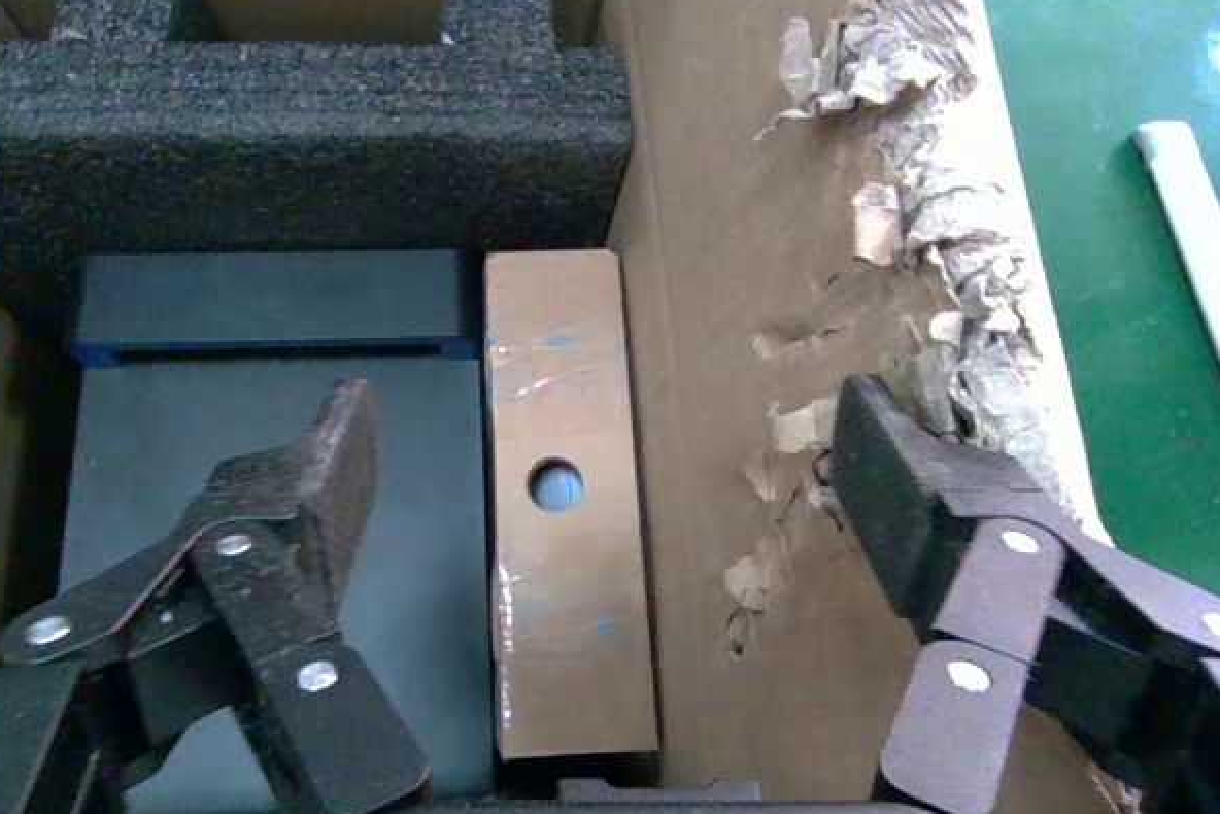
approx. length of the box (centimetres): 18.0
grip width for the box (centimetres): 5.3
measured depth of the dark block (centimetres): 31.5
